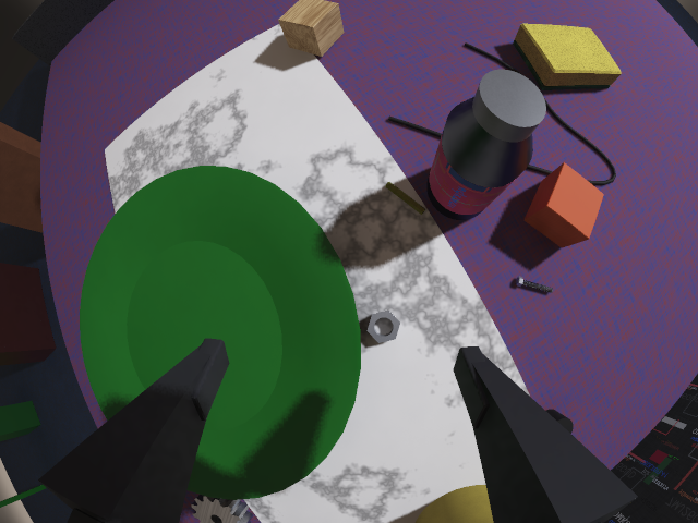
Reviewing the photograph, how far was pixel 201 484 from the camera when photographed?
18.8 centimetres

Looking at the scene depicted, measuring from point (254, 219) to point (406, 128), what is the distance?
0.134m

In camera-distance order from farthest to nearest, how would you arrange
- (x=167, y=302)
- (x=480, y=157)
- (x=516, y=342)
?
(x=167, y=302), (x=516, y=342), (x=480, y=157)

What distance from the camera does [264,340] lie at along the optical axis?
0.211 metres

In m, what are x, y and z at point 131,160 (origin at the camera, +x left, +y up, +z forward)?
(0.221, 0.103, 0.254)

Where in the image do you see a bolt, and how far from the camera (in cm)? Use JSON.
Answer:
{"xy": [532, 284], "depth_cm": 19.5}

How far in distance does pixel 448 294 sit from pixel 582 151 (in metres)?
0.178

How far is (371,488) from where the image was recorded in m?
0.192

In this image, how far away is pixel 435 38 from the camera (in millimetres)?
234

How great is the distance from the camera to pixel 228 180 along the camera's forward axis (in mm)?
214

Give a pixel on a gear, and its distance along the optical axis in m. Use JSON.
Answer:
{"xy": [221, 509], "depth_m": 0.184}

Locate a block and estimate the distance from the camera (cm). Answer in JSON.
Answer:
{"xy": [565, 207], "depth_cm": 16.7}

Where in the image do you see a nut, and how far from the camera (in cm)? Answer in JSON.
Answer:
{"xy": [376, 333], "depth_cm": 19.7}

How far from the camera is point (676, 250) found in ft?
0.597

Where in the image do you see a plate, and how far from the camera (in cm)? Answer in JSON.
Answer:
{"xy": [239, 294], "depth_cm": 21.8}

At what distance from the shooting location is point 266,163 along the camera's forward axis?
0.232m

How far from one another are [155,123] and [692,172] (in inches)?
23.00

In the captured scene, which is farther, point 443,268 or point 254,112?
point 254,112

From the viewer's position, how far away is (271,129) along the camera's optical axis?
9.29 inches

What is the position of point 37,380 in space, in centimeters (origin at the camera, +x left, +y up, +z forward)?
(221.0, -84.8, 131.2)

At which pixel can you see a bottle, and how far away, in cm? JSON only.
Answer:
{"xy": [485, 144], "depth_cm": 12.1}

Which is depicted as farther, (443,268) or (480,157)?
(443,268)

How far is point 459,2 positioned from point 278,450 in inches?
17.50
